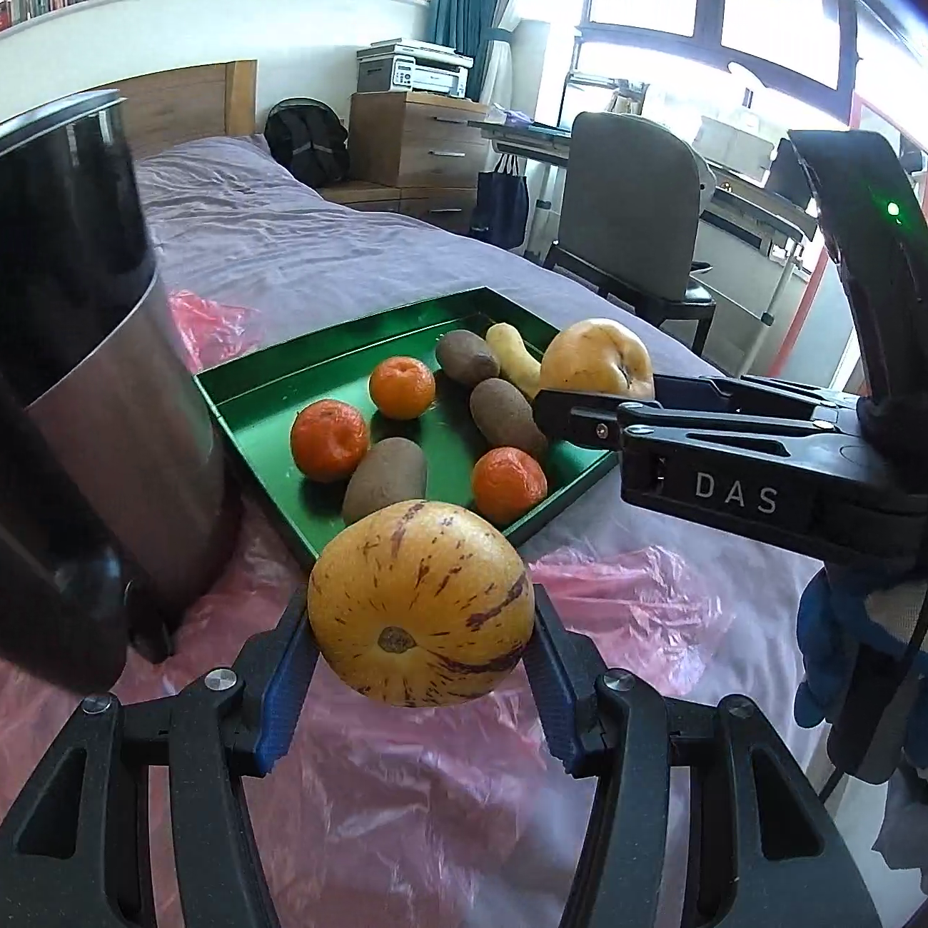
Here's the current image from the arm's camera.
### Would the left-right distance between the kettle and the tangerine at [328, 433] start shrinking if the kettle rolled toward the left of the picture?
no

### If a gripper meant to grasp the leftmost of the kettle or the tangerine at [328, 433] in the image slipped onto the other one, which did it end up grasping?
the tangerine

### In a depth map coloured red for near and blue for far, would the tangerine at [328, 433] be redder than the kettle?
no

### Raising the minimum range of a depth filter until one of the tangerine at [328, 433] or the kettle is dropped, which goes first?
the kettle

